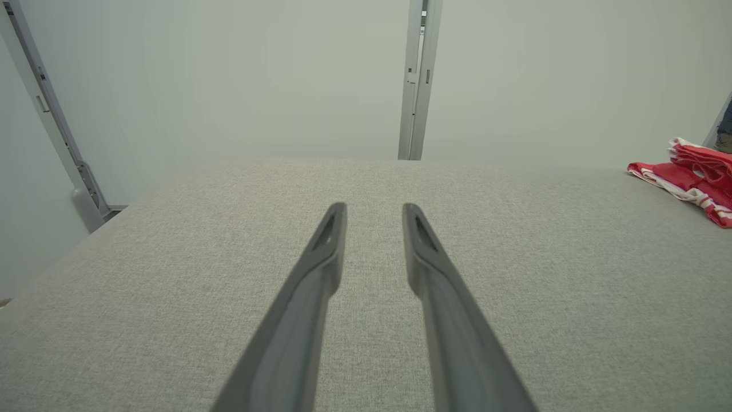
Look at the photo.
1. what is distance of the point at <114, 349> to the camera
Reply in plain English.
The estimated depth of the point at <114, 349> from the camera is 8.2 in.
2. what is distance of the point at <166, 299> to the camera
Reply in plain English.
The estimated depth of the point at <166, 299> from the camera is 9.7 in.
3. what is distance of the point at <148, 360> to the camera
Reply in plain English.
The estimated depth of the point at <148, 360> from the camera is 8.0 in.
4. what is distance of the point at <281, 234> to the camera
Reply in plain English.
The estimated depth of the point at <281, 234> from the camera is 12.6 in.
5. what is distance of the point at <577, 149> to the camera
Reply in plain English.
The estimated depth of the point at <577, 149> from the camera is 34.0 in.
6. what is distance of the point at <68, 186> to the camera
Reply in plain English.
The estimated depth of the point at <68, 186> from the camera is 25.4 in.
